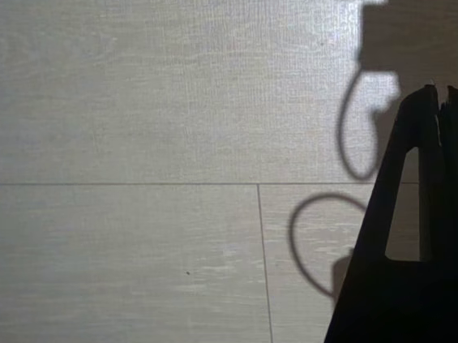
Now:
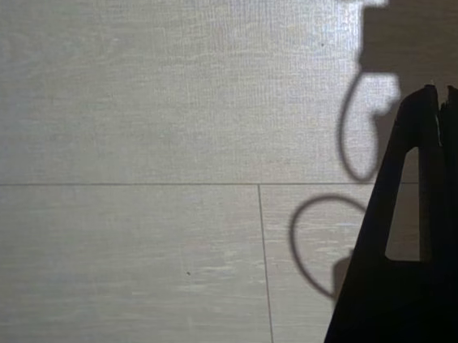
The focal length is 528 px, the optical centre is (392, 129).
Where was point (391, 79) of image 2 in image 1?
[391, 78]
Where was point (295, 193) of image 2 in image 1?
[294, 193]
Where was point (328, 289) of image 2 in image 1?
[328, 289]
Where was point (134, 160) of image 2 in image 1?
[134, 159]
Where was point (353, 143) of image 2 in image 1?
[352, 143]
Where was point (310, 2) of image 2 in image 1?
[310, 2]
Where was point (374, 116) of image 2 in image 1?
[373, 115]
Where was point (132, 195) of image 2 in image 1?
[131, 195]
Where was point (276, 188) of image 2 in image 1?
[276, 188]
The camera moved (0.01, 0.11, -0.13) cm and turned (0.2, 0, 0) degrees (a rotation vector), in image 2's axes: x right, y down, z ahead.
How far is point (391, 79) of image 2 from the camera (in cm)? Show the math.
In image 1: (391, 78)
Lens distortion: small
Corrected for the turn = (391, 78) rotated by (-0.2, 0, 0) degrees = (391, 80)
Parallax in y = 80 - 79 = 1 px, too small to triangulate
Depth by eye ≈ 49.1 cm
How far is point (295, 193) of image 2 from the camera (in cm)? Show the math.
In image 1: (294, 193)
Lens distortion: small
Corrected for the turn = (294, 193) rotated by (-0.2, 0, 0) degrees = (294, 195)
Parallax in y = 195 - 193 = 2 px, too small to triangulate
Depth by eye ≈ 52.1 cm
